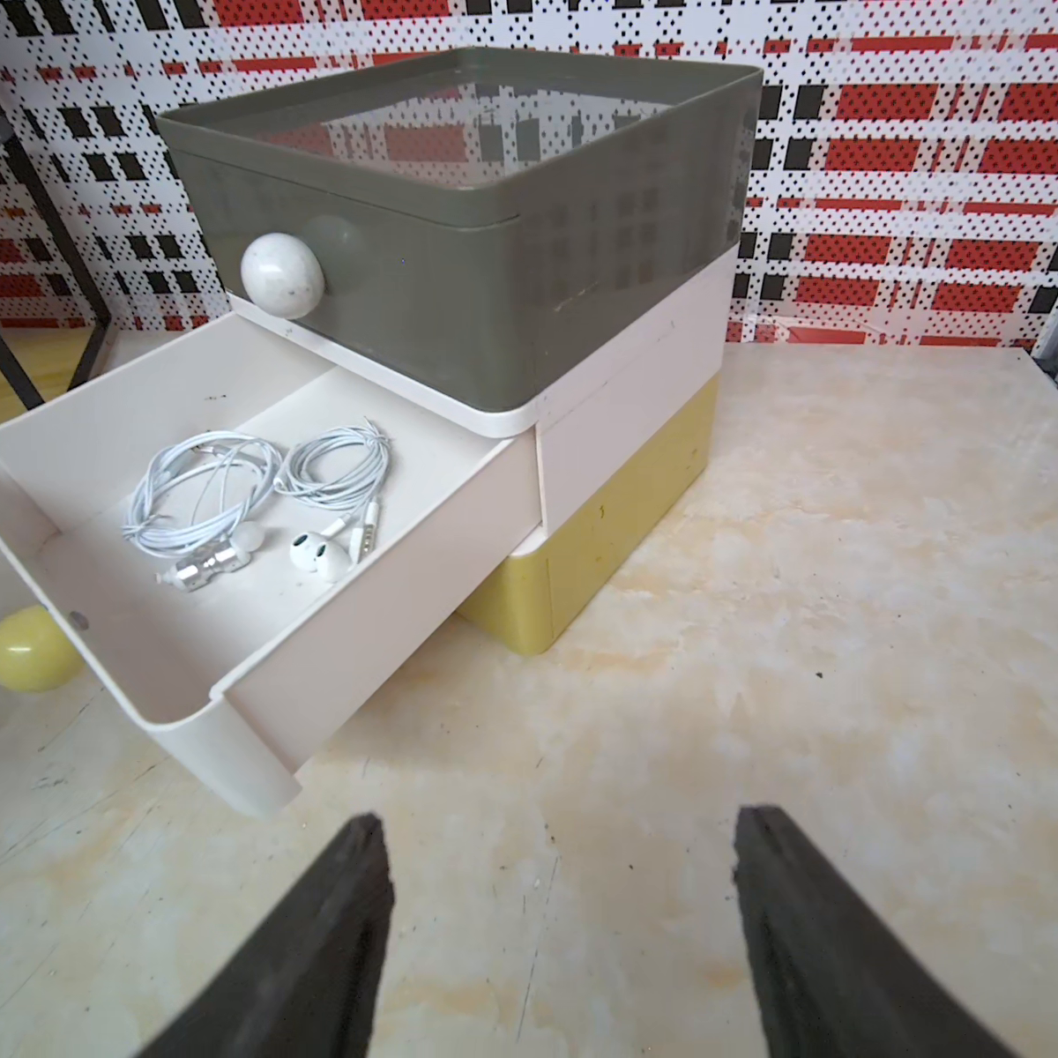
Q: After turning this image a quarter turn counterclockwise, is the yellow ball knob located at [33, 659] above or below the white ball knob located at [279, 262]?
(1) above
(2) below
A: (2)
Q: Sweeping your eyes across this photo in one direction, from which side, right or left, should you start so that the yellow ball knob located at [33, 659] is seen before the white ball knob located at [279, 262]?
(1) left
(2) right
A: (1)
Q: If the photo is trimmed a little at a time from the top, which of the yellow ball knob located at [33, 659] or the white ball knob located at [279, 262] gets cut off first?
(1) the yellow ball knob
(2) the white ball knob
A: (2)
